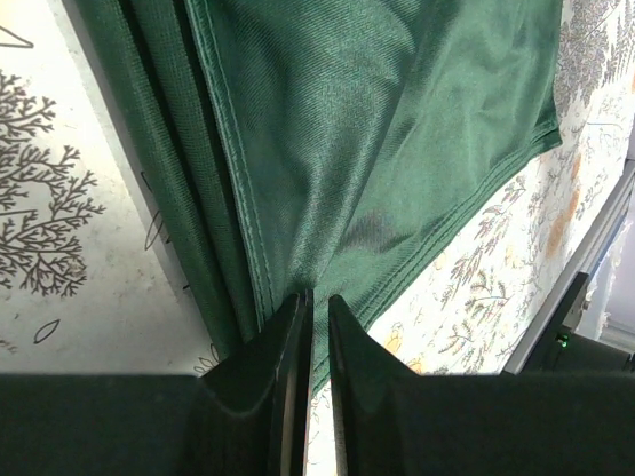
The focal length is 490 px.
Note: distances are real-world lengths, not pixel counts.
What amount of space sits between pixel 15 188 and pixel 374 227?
0.113 m

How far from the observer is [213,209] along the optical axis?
0.112 metres

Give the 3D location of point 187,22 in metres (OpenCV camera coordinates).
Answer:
(-0.026, -0.042, 0.096)

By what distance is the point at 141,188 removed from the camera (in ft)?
0.340

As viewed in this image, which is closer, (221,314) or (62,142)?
(62,142)

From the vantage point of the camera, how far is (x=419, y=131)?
178 mm

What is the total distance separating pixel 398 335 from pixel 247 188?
126mm

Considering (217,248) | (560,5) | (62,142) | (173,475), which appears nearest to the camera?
(173,475)

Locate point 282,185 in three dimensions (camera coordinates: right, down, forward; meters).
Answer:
(-0.009, -0.014, 0.131)

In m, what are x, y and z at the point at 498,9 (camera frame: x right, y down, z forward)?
(0.074, -0.093, 0.198)

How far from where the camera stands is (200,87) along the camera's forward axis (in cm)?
10.1

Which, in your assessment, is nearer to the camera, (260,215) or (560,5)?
(260,215)

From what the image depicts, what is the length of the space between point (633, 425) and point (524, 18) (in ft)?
0.753

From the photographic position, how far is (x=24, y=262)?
9.0 centimetres

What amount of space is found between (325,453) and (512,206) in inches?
7.05

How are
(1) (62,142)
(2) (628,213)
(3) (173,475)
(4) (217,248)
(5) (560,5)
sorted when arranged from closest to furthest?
1. (3) (173,475)
2. (1) (62,142)
3. (4) (217,248)
4. (5) (560,5)
5. (2) (628,213)

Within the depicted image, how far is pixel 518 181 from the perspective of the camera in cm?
28.6

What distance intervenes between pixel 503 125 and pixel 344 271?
123mm

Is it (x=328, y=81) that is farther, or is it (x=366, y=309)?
(x=366, y=309)

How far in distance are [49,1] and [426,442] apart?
0.088 metres

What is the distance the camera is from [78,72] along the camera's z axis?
88 mm

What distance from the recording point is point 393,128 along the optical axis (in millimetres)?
164

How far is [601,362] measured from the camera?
0.425m
